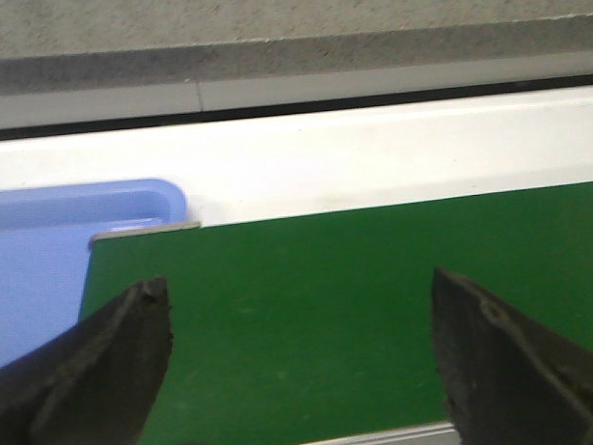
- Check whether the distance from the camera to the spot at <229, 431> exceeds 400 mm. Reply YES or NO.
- NO.
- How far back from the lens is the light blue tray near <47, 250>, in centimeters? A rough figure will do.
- 41 cm.
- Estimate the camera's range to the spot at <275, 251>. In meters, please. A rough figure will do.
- 0.33 m.
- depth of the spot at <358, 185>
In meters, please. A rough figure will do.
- 0.45 m.
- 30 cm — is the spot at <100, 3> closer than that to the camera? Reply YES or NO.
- NO.
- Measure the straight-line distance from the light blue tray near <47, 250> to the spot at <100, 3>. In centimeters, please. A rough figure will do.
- 26 cm.
